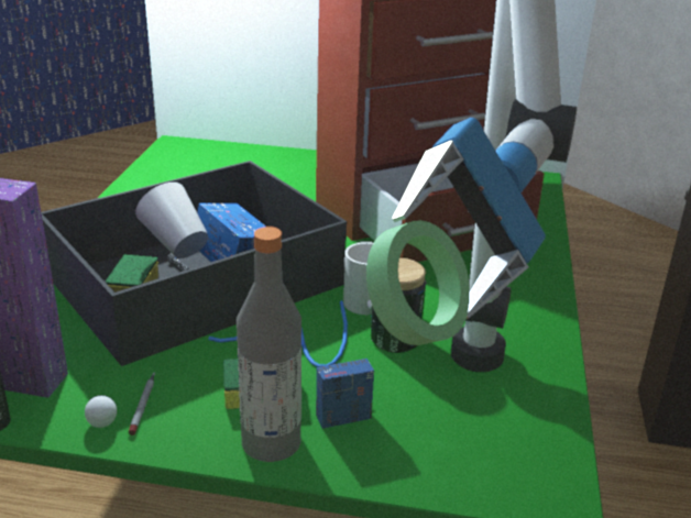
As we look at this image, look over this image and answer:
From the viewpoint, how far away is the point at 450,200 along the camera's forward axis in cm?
140.3

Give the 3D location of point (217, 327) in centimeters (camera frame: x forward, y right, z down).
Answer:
(126.1, -19.6, 10.4)

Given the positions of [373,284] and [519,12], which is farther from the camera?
[519,12]

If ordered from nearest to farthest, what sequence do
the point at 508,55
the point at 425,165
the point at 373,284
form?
1. the point at 373,284
2. the point at 425,165
3. the point at 508,55

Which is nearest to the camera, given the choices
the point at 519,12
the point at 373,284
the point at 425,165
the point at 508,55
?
the point at 373,284

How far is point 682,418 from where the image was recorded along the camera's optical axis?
7.218 feet

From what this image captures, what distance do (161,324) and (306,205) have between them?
0.350 metres

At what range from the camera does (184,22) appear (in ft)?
5.954

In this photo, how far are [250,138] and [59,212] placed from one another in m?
0.661

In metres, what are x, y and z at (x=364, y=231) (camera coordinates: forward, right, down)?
(1.530, 0.036, -0.051)

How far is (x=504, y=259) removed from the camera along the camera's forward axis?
777mm

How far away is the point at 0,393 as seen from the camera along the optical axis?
103.9 cm

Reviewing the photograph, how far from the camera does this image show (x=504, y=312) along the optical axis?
114.8 centimetres

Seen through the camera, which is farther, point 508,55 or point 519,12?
point 508,55

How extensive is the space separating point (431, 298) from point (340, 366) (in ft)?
1.126

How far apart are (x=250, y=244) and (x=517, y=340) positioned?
43.7 centimetres

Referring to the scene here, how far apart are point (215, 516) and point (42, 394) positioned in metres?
0.977

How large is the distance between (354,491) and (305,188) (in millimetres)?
853

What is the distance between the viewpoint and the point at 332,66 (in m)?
1.453

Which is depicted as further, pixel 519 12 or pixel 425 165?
pixel 519 12

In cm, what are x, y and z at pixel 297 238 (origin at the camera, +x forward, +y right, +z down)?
(128.4, -7.4, -3.2)

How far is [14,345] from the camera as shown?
108.1cm

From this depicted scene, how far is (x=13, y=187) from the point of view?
100.1 centimetres
